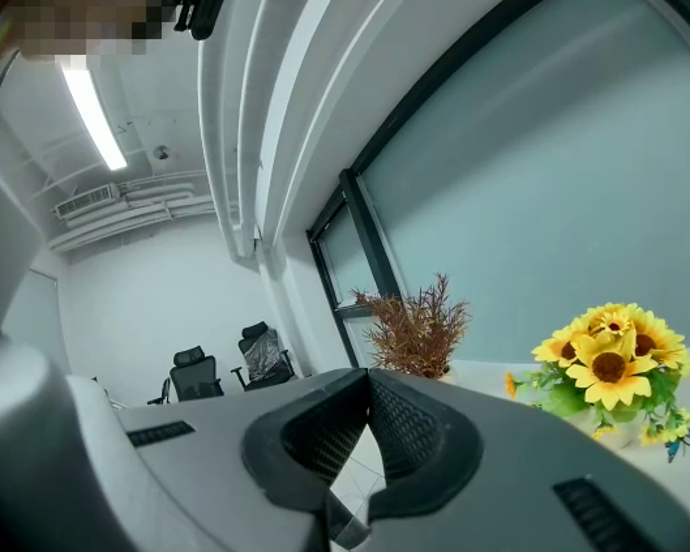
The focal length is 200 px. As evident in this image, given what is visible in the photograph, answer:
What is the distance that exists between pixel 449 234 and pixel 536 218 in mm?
354

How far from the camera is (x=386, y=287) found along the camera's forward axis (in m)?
1.10

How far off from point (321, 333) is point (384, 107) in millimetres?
1770

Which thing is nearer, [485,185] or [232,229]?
[485,185]

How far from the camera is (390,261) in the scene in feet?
3.69

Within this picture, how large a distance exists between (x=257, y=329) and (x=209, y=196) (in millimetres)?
1839

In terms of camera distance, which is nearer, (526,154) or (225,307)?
(526,154)

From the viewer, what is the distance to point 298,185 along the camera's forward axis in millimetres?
1200

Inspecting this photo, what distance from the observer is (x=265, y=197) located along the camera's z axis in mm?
1590

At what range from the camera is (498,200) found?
1.760 feet

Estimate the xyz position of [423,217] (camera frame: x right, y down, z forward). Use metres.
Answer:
(0.363, -0.278, 0.855)

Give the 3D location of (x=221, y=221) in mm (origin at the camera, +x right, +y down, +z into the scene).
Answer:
(-1109, -478, 1607)

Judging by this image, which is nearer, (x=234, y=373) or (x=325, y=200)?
(x=325, y=200)

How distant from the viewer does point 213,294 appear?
2.45 meters

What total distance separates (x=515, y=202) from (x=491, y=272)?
0.901 feet

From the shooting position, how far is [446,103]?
1.864 feet

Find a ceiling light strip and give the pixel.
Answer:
(91, 112)

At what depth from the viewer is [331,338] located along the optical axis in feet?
6.14
